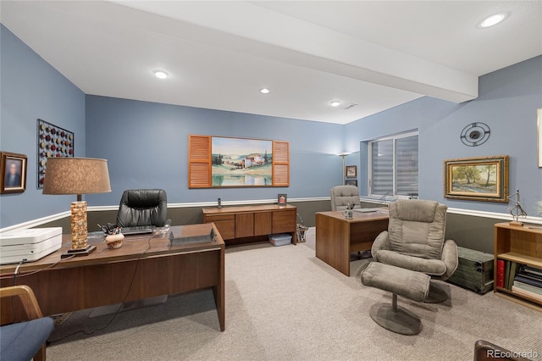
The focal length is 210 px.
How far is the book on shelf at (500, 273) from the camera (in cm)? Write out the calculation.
Edges: (501, 259), (499, 287)
Actual span ~ 31.1 cm
Apparent span = sqrt((501 - 499)**2 + (287 - 259)**2) = 28 px
Distance = focal length * actual span / apparent span = 210 * 31.1 / 28 = 233.2 cm
